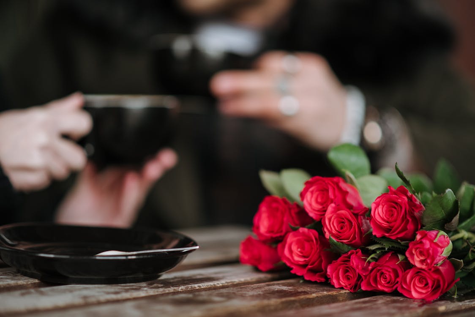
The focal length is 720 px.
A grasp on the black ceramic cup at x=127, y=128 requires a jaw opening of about 9.9 centimetres.
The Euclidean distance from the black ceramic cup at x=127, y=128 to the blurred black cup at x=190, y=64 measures 12.7 centimetres.
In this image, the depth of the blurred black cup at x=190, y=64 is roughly 76.8 centimetres.
